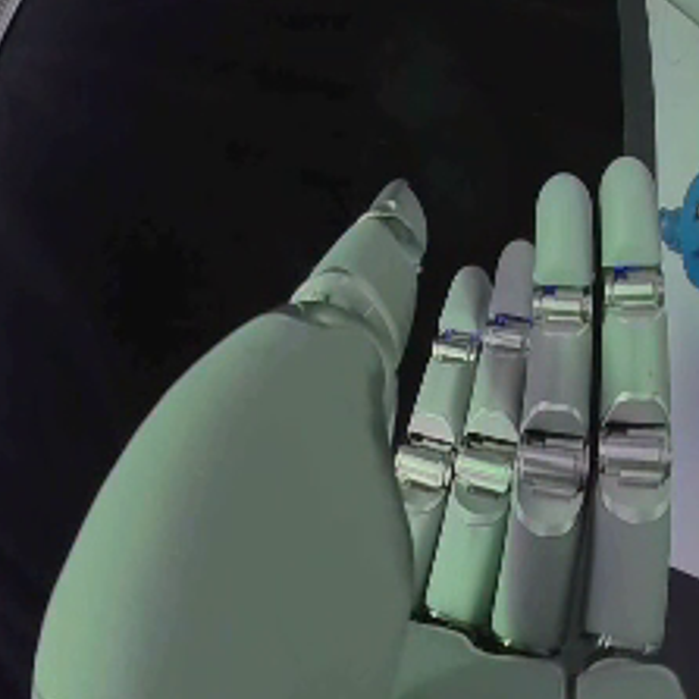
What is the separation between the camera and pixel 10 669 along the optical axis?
26.91 inches

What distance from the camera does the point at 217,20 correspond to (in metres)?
0.814

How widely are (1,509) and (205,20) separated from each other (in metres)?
1.002

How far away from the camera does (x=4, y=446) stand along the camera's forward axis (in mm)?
768

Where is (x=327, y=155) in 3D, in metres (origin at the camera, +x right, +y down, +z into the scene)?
(-0.038, -0.278, 0.733)

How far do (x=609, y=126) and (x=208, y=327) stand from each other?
0.761 metres

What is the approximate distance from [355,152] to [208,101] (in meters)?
0.330

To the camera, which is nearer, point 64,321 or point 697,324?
point 697,324

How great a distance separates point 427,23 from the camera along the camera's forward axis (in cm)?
72.7

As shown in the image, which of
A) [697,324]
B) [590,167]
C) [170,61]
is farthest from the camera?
[170,61]

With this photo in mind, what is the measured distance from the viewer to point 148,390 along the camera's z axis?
2.389 feet

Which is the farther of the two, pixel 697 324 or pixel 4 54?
pixel 4 54

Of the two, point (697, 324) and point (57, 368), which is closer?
point (697, 324)

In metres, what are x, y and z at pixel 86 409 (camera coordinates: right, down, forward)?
(-0.522, 0.092, 0.746)

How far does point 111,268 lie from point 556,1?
3.246 ft

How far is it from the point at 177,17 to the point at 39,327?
0.652 metres

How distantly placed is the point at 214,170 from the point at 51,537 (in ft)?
2.253

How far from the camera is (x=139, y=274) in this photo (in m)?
0.767

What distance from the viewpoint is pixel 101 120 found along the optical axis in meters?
0.845

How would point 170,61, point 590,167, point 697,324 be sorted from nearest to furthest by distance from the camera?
point 697,324 < point 590,167 < point 170,61

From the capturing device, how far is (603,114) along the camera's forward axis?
0.636 metres

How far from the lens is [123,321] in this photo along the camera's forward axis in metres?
0.759

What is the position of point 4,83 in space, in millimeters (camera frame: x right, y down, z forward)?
(-1072, -682, 978)
